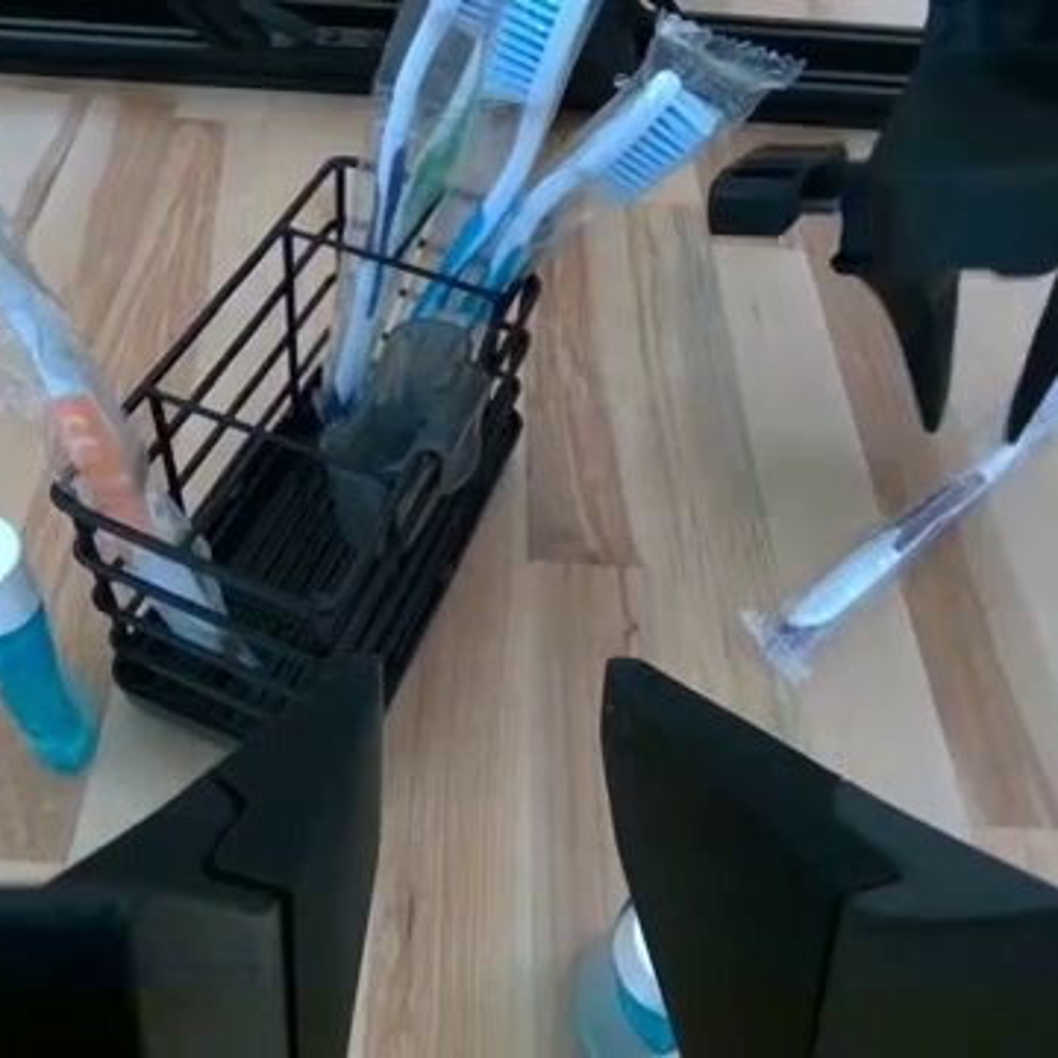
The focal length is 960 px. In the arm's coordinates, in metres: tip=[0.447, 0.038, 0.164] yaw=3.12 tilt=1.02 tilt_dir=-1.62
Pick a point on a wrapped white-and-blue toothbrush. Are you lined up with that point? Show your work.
Wrapped white-and-blue toothbrush: pixel (921, 545)
Where the gripper would land if it went straight down: (420, 1012)
Gap right in the picture ≈ 0.181 m
Gap up in the picture ≈ 0.151 m
Picture right, in the arm's axes = (cos(yaw), sin(yaw)) = (cos(3.12), sin(3.12)) = (-1.000, 0.022)
Picture up, in the arm's axes = (-sin(yaw), cos(yaw)) = (-0.022, -1.000)
Move = gap right * picture right + gap up * picture up = 0.181 * (-1.000, 0.022) + 0.151 * (-0.022, -1.000) = (-0.184, -0.147) m
New position = tip + move = (0.447, 0.038) + (-0.184, -0.147) = (0.263, -0.109) m
Distance to move = sqrt((-0.184)^2 + (-0.147)^2) = 0.236 m
Lined up (within 0.02 m)? 0.236 >= 0.02, so no
